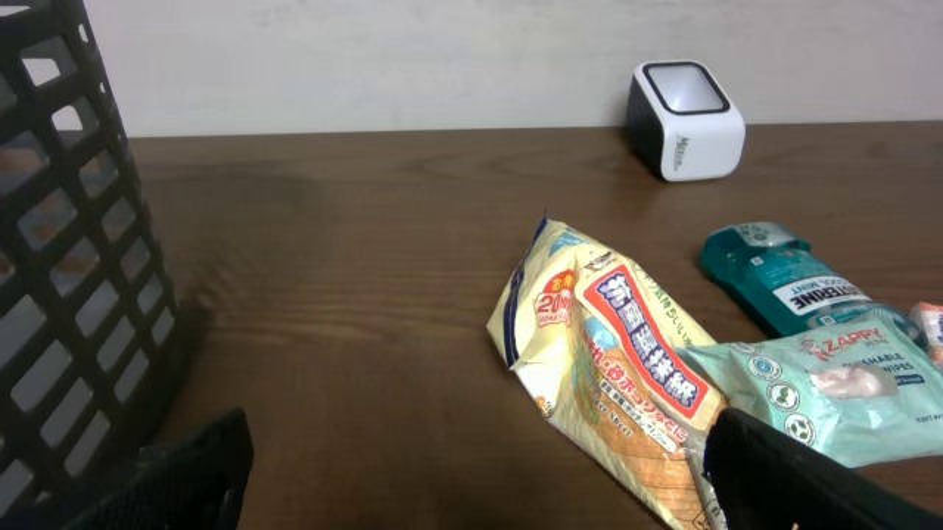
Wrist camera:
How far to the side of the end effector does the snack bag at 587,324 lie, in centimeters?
right by 5.9 centimeters
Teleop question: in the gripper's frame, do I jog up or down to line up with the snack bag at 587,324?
down
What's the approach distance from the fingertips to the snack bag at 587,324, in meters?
0.142 meters
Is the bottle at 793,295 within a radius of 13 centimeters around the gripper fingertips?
no
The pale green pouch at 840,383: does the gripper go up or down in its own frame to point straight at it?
down
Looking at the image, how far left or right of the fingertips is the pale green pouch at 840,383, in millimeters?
right by 171 millimeters
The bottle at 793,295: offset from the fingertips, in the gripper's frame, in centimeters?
right by 20.3 centimeters; down by 7.8 centimeters; forward by 19.4 centimeters
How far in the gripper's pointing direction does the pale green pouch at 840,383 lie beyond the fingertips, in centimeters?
10.4 centimeters
